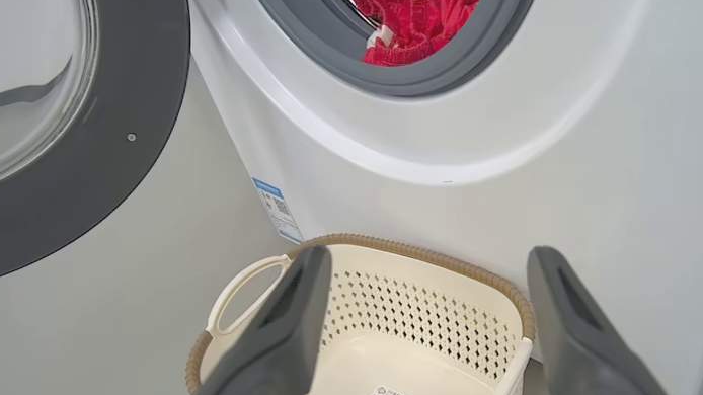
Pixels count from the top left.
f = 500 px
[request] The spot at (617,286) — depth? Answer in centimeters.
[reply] Approximately 35 centimeters.
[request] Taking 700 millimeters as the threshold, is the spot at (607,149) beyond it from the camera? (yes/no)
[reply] No.
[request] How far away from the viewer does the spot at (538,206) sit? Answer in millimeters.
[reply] Approximately 356 millimeters.
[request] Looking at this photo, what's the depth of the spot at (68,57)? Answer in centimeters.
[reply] Approximately 46 centimeters.
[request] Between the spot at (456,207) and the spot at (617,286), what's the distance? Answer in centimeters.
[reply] Approximately 14 centimeters.
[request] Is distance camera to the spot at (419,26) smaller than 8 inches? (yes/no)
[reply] No.
